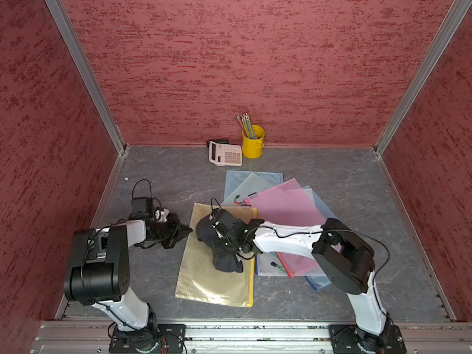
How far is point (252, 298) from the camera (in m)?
0.819
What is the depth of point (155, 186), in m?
1.093
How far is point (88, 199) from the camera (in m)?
1.011
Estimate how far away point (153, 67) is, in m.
0.959
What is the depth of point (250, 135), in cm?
113.7
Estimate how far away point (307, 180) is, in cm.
111.8
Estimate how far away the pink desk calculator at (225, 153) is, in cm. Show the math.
Edges: (208, 153), (242, 153)
Actual size ≈ 15.0 cm
Size in the image = 242 - 208 = 34 px
Focal length ≈ 270 px
Depth = focal length · actual size / size in the image = 270 · 15.0 / 34 = 119.1 cm
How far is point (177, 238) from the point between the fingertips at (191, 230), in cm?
8.3
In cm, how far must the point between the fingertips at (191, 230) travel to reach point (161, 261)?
14.1
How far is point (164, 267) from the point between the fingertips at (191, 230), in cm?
14.6
